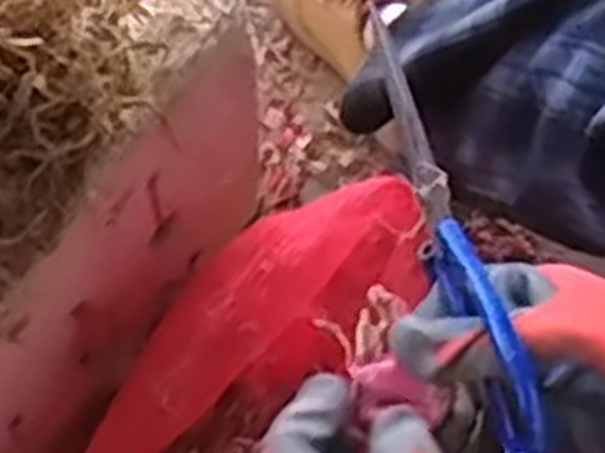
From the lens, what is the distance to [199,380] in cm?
59.3

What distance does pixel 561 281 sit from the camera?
44.3cm

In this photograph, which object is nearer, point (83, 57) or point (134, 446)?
point (83, 57)

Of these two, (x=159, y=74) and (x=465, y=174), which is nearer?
(x=159, y=74)

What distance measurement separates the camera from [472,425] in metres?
0.45

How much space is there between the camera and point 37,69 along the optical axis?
0.51 metres

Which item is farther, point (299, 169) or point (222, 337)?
point (299, 169)

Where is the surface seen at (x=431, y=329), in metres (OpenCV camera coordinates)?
(0.050, 0.039, 0.427)

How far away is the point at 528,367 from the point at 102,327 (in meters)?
0.30

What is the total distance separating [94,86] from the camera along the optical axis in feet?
1.71

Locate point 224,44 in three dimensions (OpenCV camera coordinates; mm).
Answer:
(-44, -103, 626)

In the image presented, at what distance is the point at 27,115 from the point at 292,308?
0.623 feet

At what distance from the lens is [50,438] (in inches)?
26.37

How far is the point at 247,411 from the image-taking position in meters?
0.74

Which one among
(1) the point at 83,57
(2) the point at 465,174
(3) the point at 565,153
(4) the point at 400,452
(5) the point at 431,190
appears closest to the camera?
(4) the point at 400,452

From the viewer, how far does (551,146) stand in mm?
600

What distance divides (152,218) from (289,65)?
1.059 feet

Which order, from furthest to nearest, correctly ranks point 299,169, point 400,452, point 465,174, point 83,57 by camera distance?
point 299,169
point 465,174
point 83,57
point 400,452

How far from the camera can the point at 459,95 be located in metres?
0.69

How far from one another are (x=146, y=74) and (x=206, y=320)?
0.451ft

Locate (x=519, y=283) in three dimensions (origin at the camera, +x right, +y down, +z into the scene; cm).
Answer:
(9.0, 2.4, 45.9)

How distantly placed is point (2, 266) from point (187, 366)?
0.367 ft

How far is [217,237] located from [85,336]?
0.596 feet
